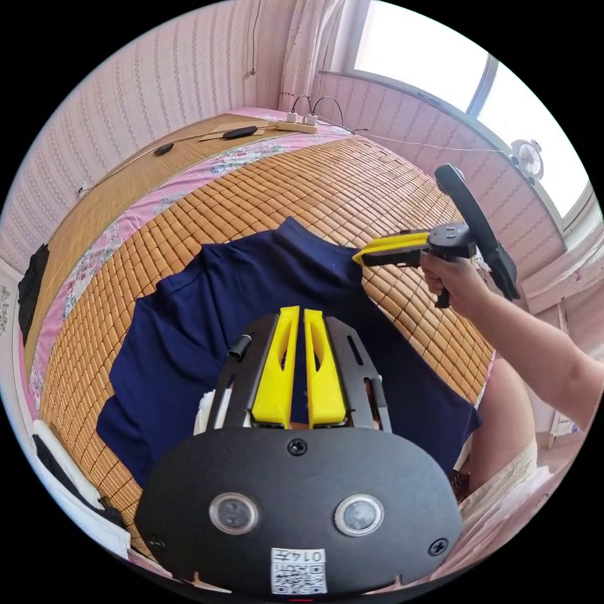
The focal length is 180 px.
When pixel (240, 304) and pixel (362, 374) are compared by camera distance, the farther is pixel (240, 304).
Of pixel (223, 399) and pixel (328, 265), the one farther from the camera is pixel (328, 265).
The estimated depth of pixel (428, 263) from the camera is 8 inches.
